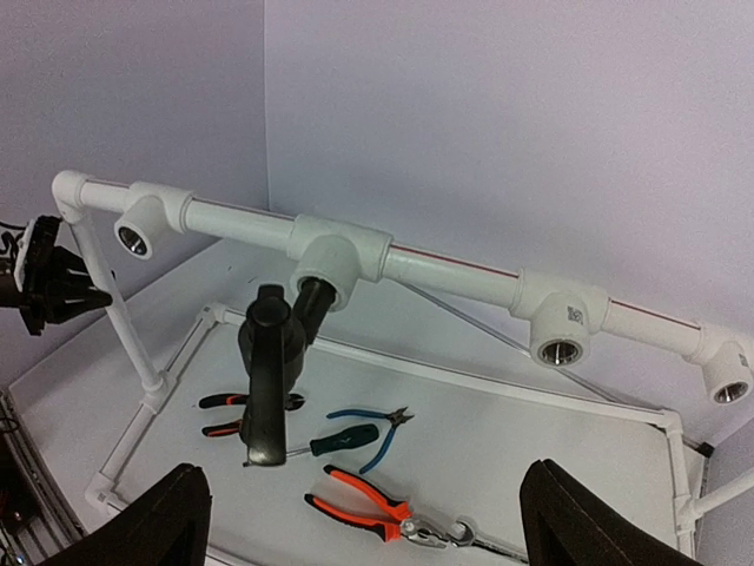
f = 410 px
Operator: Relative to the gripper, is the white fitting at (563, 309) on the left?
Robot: Nope.
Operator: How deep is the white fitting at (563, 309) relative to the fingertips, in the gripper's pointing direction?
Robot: About 0.130 m.
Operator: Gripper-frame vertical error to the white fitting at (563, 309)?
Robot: 0.024 m down.
